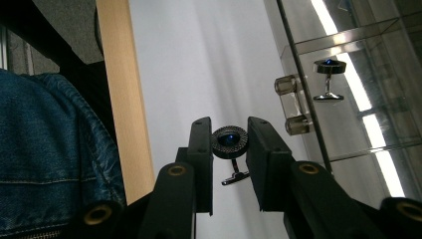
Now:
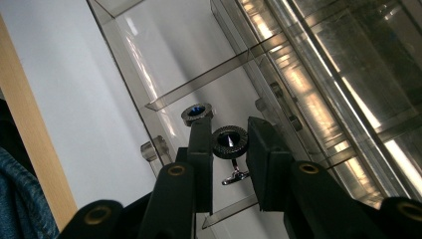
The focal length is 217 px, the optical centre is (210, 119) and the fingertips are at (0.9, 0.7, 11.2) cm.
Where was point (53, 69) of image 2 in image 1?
[160, 20]
